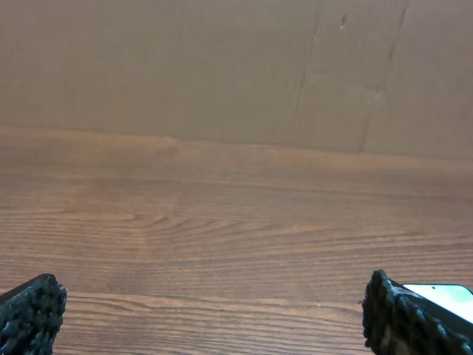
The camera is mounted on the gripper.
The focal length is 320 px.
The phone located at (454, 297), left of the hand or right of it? right
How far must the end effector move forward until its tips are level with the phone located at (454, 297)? 6.3 inches
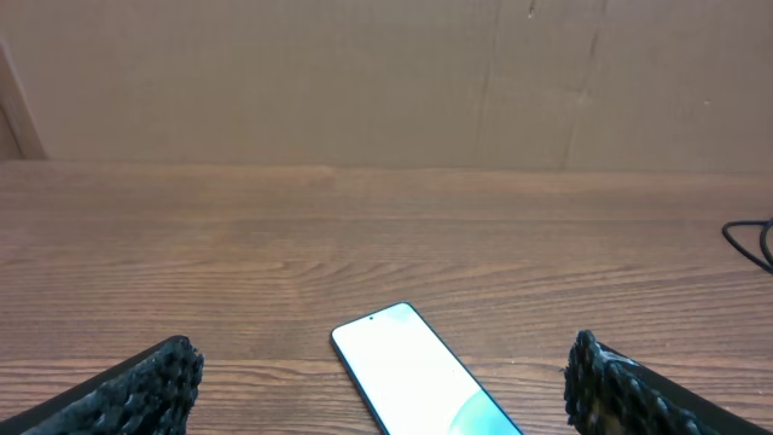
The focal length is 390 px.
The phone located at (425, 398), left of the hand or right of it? right
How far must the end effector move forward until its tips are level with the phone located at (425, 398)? 4.4 inches
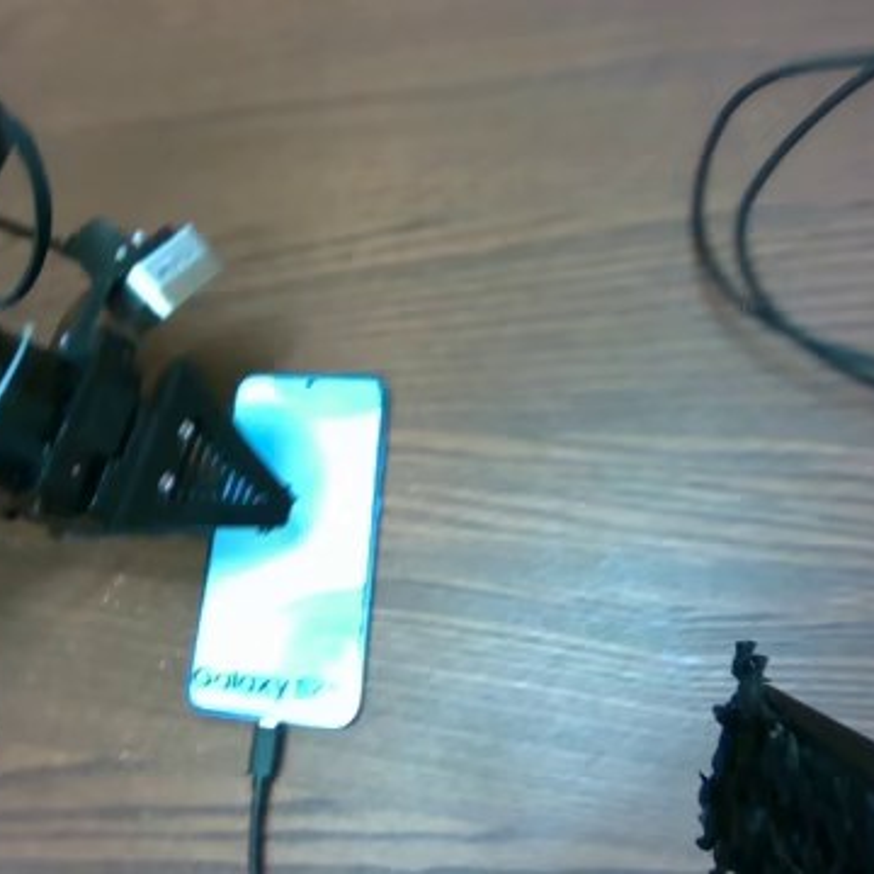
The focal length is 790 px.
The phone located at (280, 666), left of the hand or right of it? left
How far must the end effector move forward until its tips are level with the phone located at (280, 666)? 7.6 inches
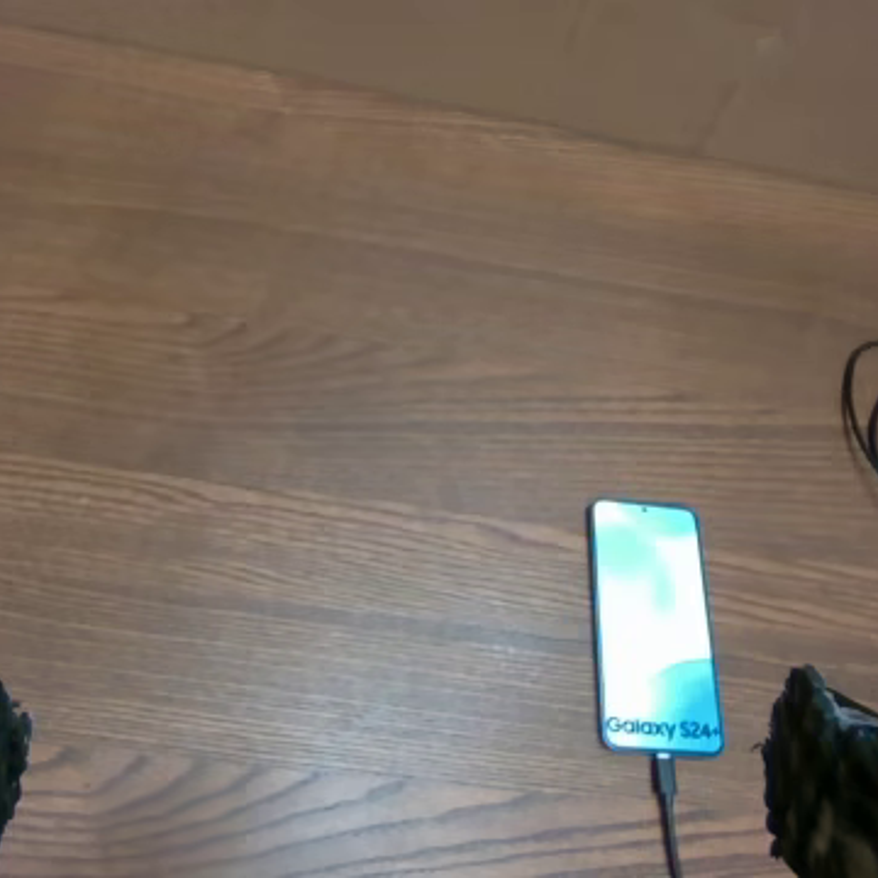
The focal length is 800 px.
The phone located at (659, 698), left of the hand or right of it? right
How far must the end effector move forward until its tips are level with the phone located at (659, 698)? 11.4 inches
